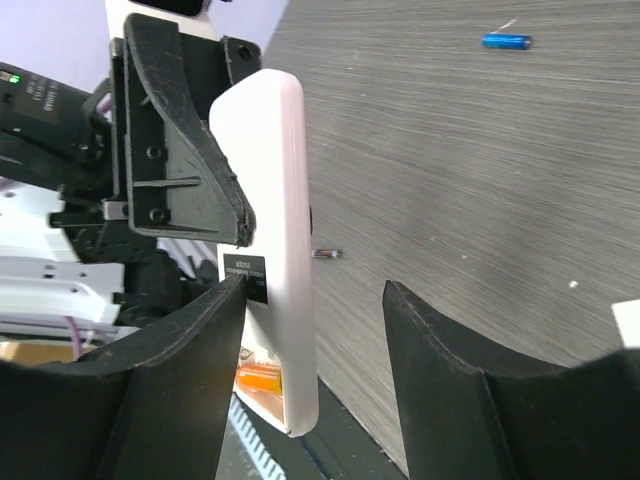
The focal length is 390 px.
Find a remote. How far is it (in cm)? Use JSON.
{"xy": [272, 240], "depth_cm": 13.4}
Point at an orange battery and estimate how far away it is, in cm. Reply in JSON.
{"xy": [262, 380], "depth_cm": 14.6}
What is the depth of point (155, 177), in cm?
17.4
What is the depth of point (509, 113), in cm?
32.4
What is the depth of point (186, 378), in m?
0.085
